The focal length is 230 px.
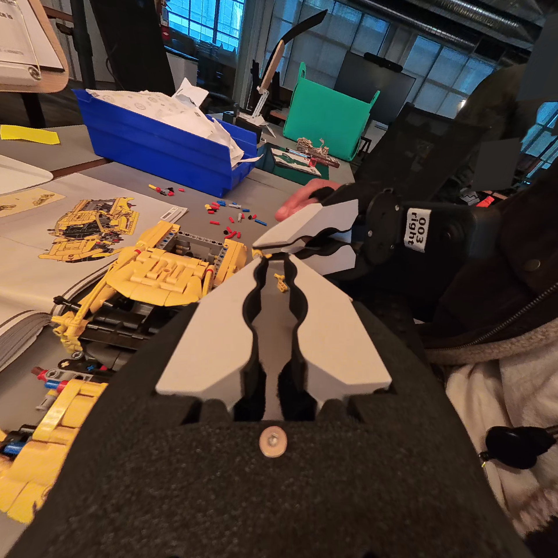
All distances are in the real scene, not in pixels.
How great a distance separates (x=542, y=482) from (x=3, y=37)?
2.215 feet

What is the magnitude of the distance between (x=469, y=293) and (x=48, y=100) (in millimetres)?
3835

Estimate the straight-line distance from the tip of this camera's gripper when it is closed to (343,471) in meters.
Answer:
0.120

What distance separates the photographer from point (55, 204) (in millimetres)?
317

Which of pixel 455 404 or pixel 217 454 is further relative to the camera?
pixel 455 404

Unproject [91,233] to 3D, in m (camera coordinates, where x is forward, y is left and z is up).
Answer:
(0.295, 0.236, 0.057)

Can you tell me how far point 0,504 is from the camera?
110 millimetres

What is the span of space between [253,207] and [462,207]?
0.384m

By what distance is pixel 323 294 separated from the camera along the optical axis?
9.9 cm

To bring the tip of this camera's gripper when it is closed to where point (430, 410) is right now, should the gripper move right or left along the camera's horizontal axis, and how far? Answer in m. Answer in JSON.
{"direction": "right", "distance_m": 0.038}

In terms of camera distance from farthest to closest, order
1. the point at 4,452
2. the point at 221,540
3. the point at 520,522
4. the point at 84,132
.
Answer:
the point at 84,132 > the point at 520,522 > the point at 4,452 > the point at 221,540

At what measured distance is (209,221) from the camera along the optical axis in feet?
1.319

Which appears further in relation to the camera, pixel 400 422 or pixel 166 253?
pixel 166 253

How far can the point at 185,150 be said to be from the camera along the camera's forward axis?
0.427m

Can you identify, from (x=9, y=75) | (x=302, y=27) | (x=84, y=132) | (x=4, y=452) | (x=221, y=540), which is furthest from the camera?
(x=302, y=27)

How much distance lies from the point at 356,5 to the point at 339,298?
7525 mm

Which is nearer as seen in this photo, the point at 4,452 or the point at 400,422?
the point at 400,422

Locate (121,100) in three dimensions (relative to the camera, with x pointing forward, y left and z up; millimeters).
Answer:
(441, 297, 337)

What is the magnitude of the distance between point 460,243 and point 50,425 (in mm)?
289

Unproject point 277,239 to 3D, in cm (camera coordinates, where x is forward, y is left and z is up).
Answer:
(18.1, 0.1, 3.0)

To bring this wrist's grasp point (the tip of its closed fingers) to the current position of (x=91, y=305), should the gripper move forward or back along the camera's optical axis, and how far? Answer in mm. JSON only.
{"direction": "forward", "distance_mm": 30}

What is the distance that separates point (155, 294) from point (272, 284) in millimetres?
174

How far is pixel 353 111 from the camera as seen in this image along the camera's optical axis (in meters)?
1.126

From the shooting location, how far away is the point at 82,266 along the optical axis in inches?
9.59

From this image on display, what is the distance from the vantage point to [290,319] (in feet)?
0.949

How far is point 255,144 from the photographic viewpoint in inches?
23.03

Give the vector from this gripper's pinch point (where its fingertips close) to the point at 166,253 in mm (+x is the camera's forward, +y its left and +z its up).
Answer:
(62, 103, 9)
